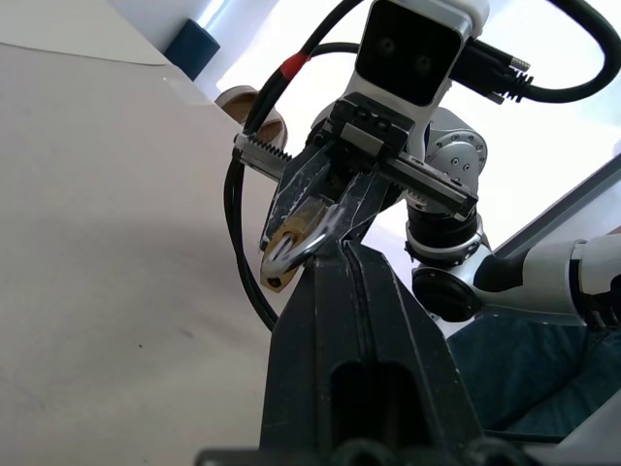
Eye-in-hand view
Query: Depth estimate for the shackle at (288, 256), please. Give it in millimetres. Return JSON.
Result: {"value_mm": 102}
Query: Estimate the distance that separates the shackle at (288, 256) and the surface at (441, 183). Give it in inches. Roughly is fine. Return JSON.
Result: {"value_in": 3}
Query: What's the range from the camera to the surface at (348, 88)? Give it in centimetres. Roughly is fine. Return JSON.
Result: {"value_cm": 17}
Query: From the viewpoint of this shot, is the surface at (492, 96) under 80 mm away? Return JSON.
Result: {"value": false}
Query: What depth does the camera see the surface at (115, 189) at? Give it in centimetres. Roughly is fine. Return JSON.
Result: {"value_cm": 30}
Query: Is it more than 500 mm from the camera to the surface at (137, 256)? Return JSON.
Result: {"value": false}
